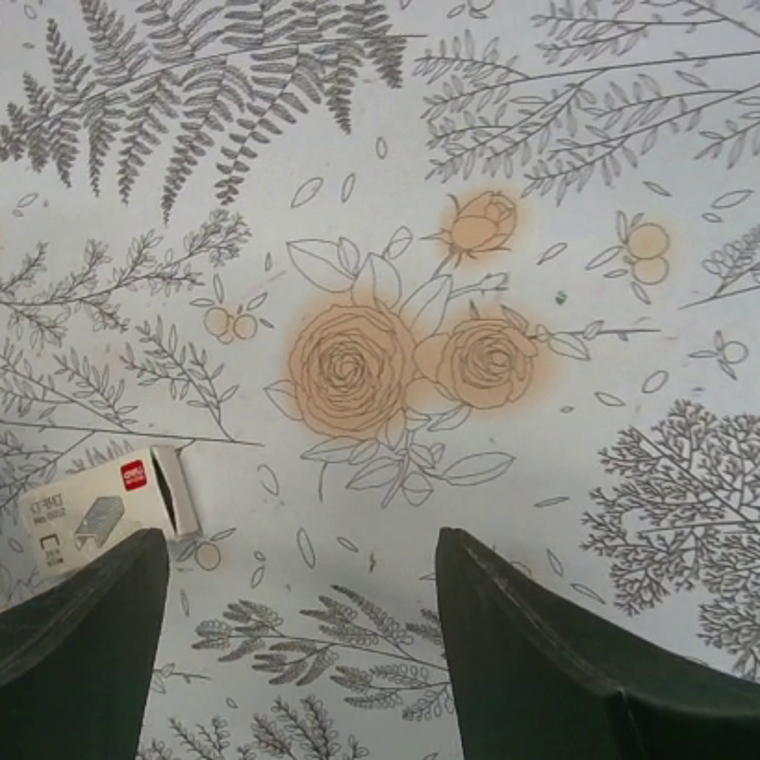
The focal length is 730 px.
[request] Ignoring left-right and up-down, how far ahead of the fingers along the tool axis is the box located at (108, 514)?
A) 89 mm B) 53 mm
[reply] B)
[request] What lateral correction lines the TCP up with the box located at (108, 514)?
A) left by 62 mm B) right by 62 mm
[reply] A)
